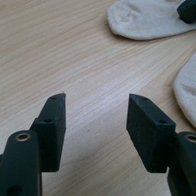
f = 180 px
i need the depth for the spot at 164,167
Answer in cm. No need to be exact.

8

Can you measure the spot at 82,101 to the spot at 68,51? Answer in cm. No need to be exact.

7

How far from the spot at 144,82 is the spot at 0,7? Answer in cm. No need to be exact.

22

